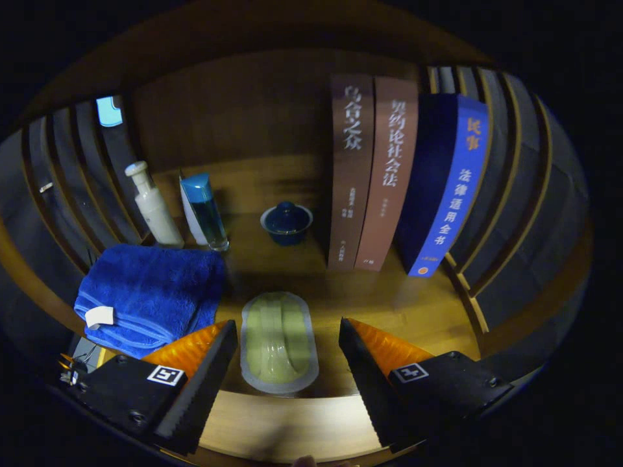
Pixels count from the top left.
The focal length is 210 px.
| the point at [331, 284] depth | 26.9 centimetres |
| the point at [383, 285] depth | 26.5 centimetres |
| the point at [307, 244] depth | 33.6 centimetres |
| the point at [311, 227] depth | 37.1 centimetres |
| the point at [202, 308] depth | 20.2 centimetres |
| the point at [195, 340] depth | 9.6 centimetres |
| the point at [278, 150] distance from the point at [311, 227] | 16.4 centimetres |
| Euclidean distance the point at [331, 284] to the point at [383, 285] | 7.0 centimetres |
